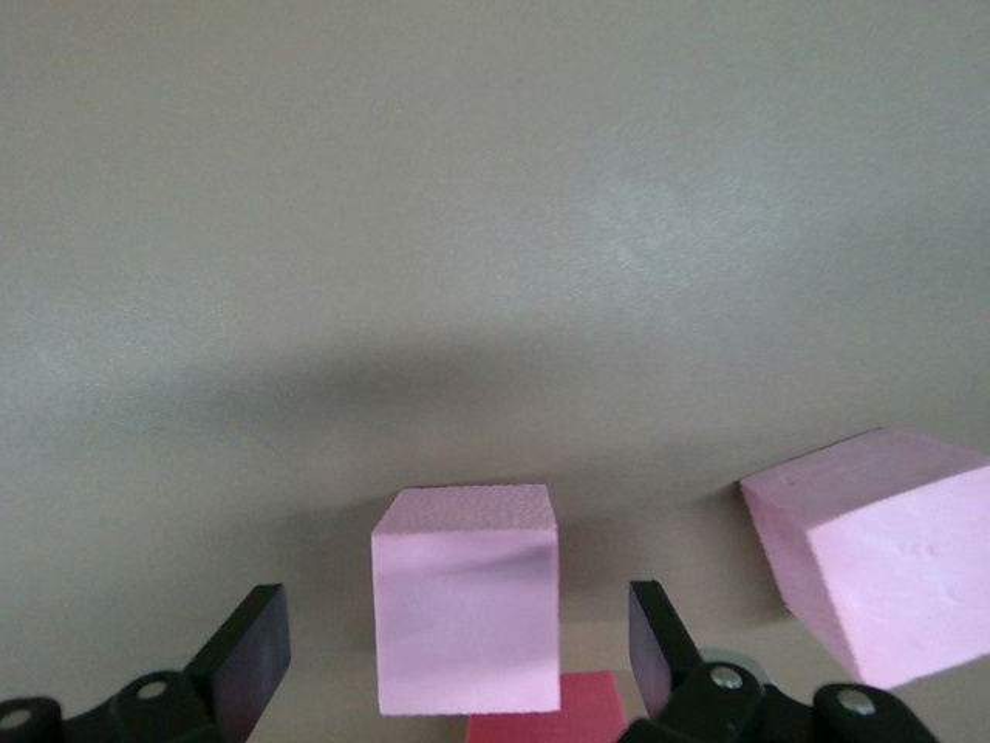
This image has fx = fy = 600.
the pink block at 464,598 along-axis offset from the fingertips (millimetres)	26
fingertip aim correction toward the pink block at 464,598 (millimetres)	right 0 and down 15
